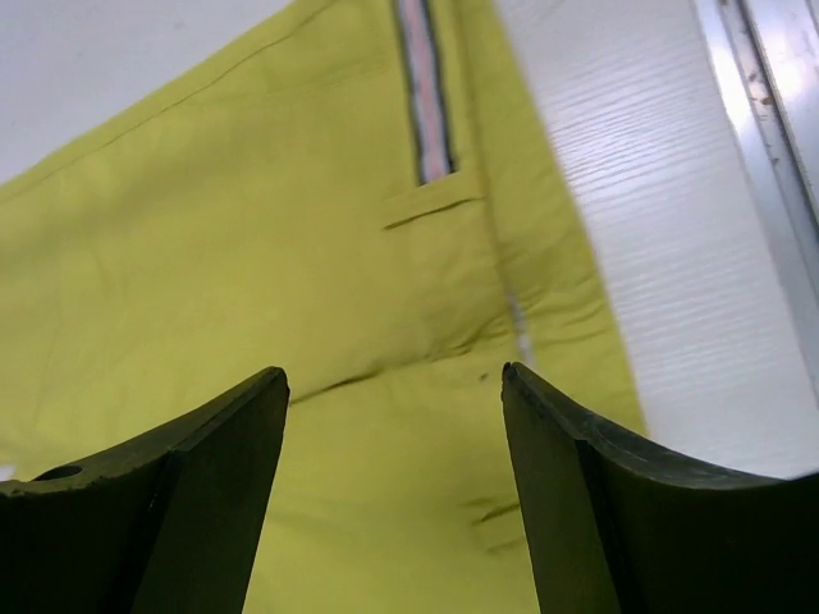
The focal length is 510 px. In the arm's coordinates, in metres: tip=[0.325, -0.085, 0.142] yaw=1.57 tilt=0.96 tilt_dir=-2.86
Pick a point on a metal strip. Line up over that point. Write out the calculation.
Metal strip: pixel (768, 115)
Spot straight below the gripper: (484, 354)
Error right in the picture ≈ 0.124 m
Error up in the picture ≈ 0.101 m
Picture right, in the arm's axes = (cos(yaw), sin(yaw)) = (cos(1.57), sin(1.57)) = (0.001, 1.000)
Picture up, in the arm's axes = (-sin(yaw), cos(yaw)) = (-1.000, 0.001)
Move = error right × picture right + error up × picture up = 0.124 × (0.001, 1.000) + 0.101 × (-1.000, 0.001) = (-0.101, 0.124) m
Target = tip + move = (0.325, -0.085) + (-0.101, 0.124) = (0.224, 0.039) m
Length of the move = √((-0.101)² + 0.124²) = 0.160 m
Lined up before the move (within 0.02 m)? 0.160 ≥ 0.02, so no
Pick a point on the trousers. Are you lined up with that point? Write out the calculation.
Trousers: pixel (321, 256)
Spot straight below the gripper: (484, 354)
Error right in the picture ≈ -0.086 m
Error up in the picture ≈ 0.053 m
Picture right, in the arm's axes = (cos(yaw), sin(yaw)) = (cos(1.57), sin(1.57)) = (0.001, 1.000)
Picture up, in the arm's axes = (-sin(yaw), cos(yaw)) = (-1.000, 0.001)
Move = error right × picture right + error up × picture up = -0.086 × (0.001, 1.000) + 0.053 × (-1.000, 0.001) = (-0.053, -0.086) m
Target = tip + move = (0.325, -0.085) + (-0.053, -0.086) = (0.272, -0.171) m
Length of the move = √((-0.053)² + (-0.086)²) = 0.101 m
Lined up (within 0.02 m)? 0.101 ≥ 0.02, so no
